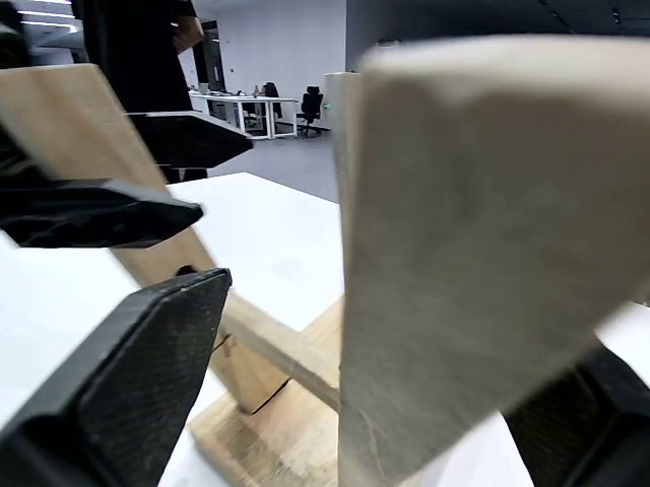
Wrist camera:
The straight-line distance between the point at (x=528, y=74) and the leaning leg at (x=457, y=254) is 0.026 m.
The range from the camera to the leaning leg at (x=457, y=254) is 0.050 m.
The estimated depth of the point at (x=528, y=74) from the camera is 0.032 m.
The estimated distance from the point at (x=137, y=179) to the point at (x=62, y=223) is 0.039 m.
